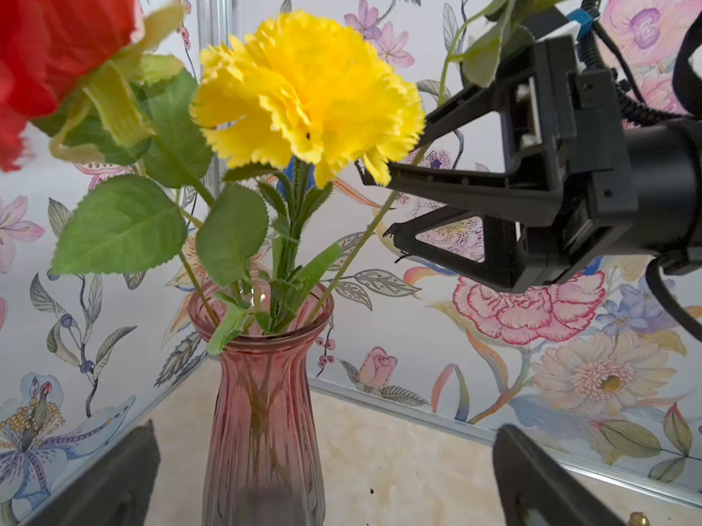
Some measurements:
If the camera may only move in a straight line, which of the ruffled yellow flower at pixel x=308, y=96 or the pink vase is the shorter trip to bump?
The ruffled yellow flower
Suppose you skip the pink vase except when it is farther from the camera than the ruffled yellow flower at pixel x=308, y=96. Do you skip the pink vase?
No
